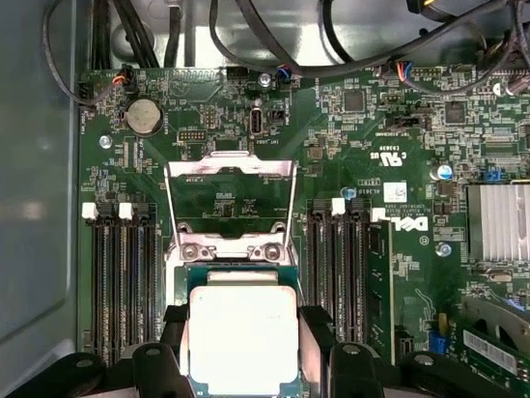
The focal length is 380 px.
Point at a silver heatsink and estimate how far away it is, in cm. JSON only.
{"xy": [496, 219], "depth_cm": 20.7}
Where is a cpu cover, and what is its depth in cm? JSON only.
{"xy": [229, 195], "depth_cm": 22.3}
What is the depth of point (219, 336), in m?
0.15
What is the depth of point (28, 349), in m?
0.17
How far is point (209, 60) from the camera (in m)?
0.24
